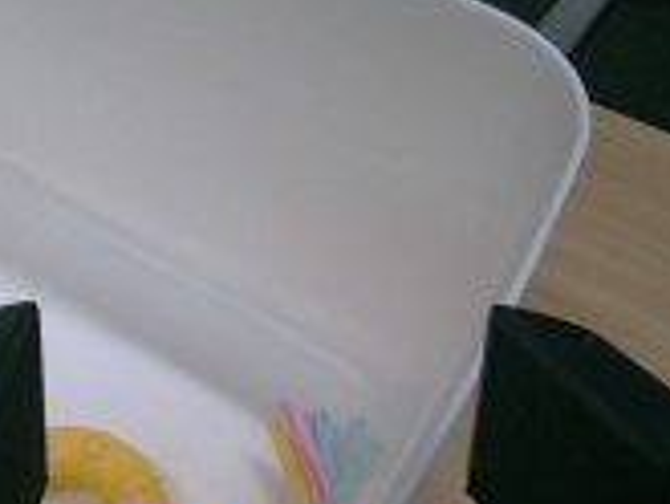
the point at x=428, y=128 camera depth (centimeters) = 25.8
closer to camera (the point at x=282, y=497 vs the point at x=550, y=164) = point at x=550, y=164
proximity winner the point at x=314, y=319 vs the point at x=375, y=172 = point at x=375, y=172
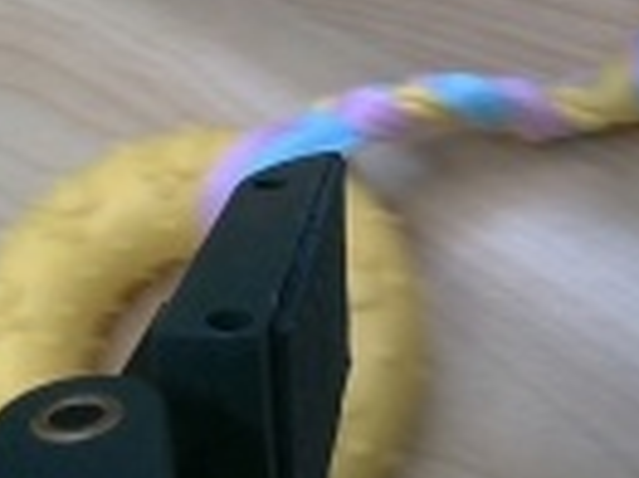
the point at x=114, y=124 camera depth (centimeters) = 19.2
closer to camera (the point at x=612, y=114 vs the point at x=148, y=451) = point at x=148, y=451
